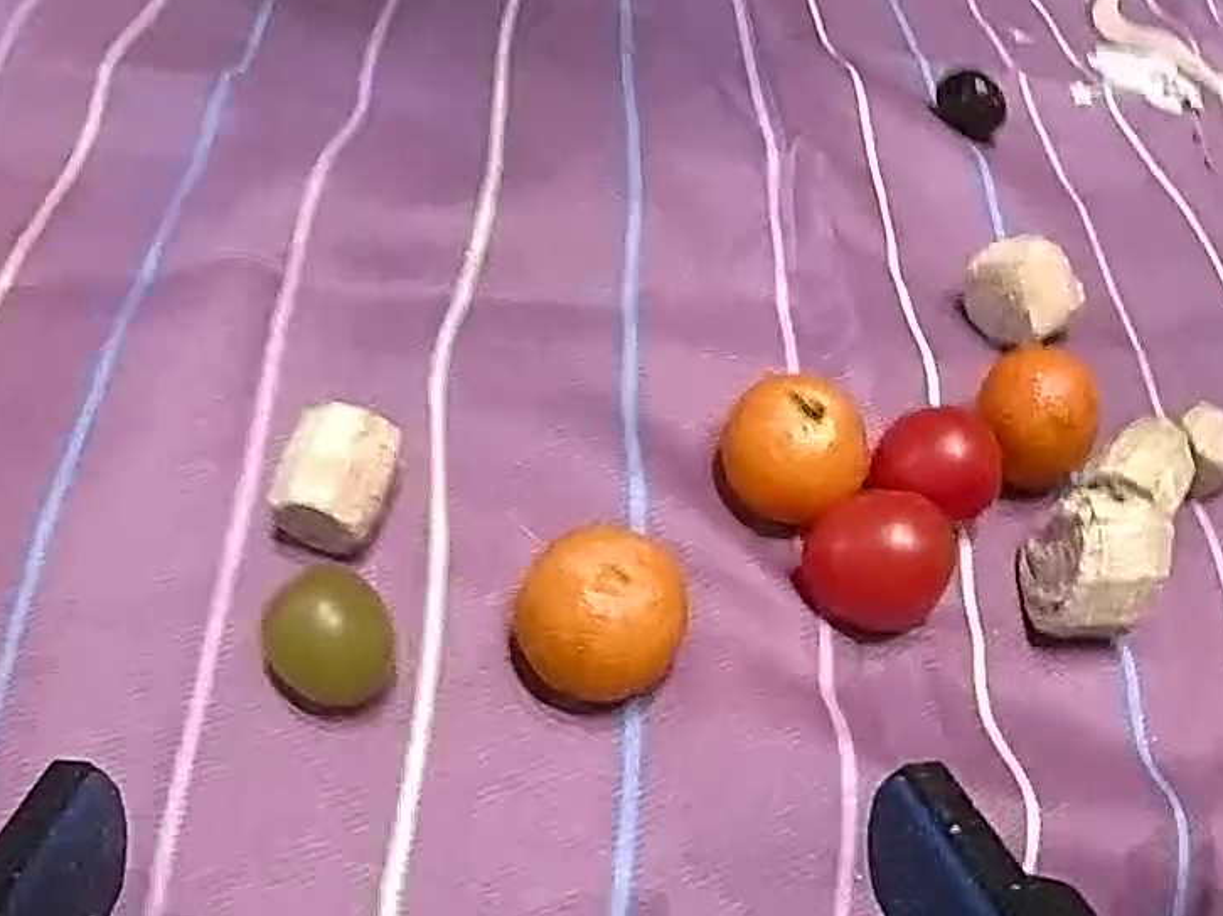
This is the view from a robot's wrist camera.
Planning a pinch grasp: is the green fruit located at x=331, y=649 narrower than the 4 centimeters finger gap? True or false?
True

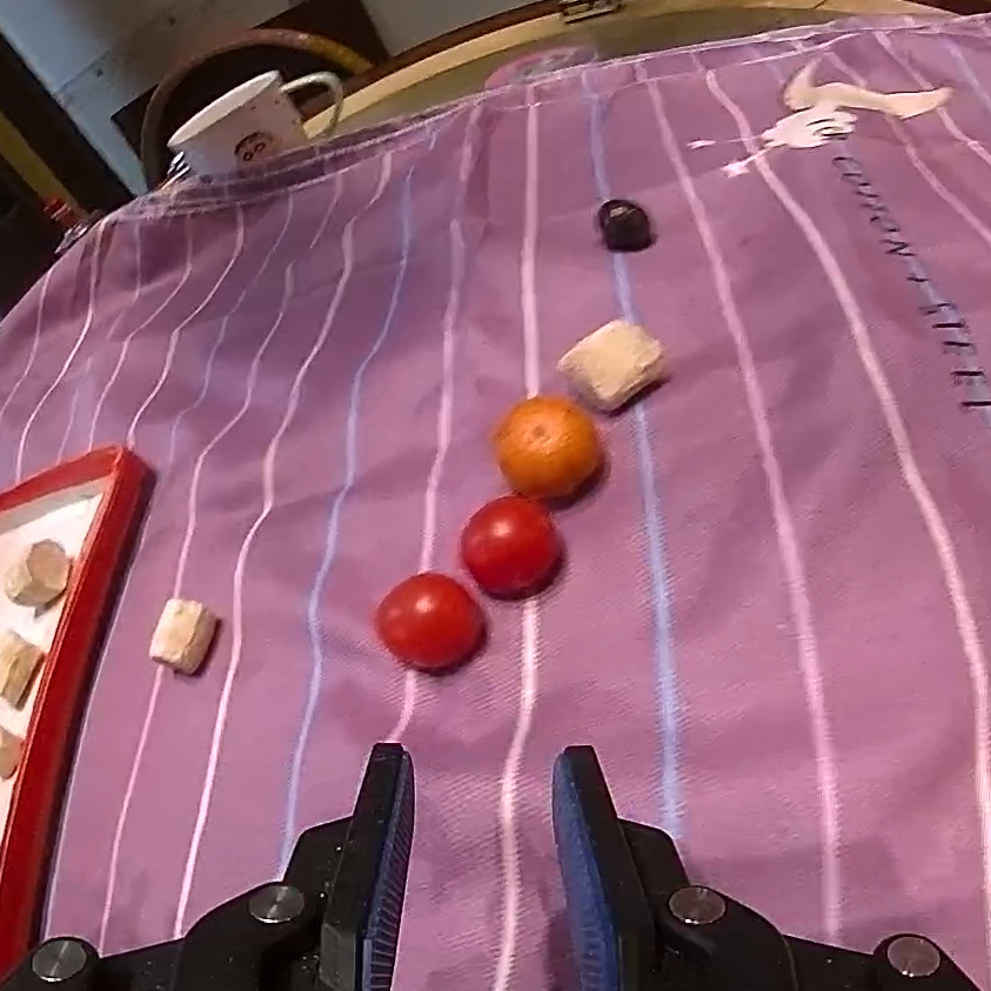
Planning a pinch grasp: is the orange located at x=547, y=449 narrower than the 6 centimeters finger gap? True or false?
True

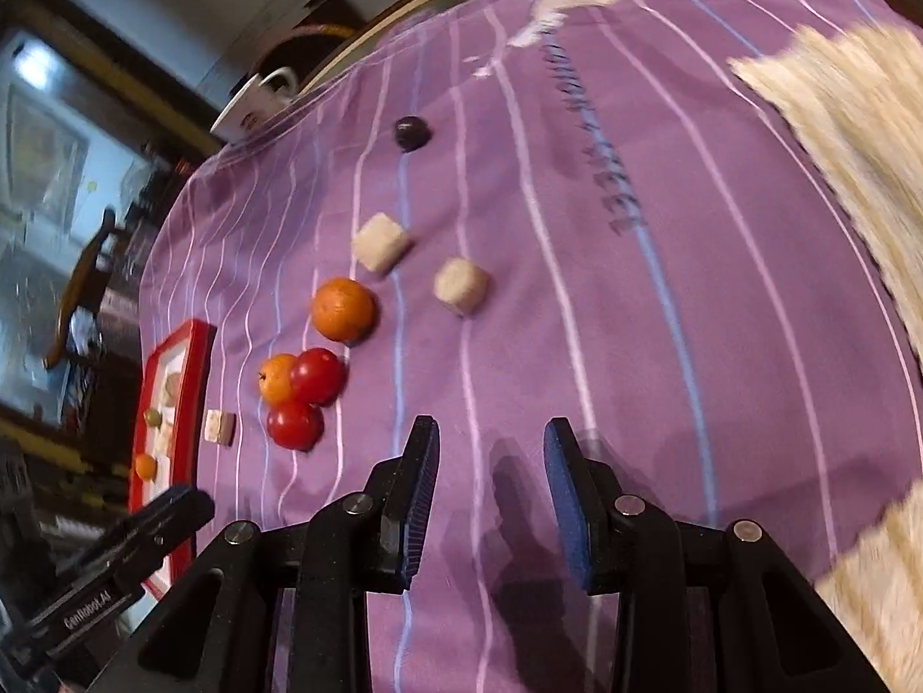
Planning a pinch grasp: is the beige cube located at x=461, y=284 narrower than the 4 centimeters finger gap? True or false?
True

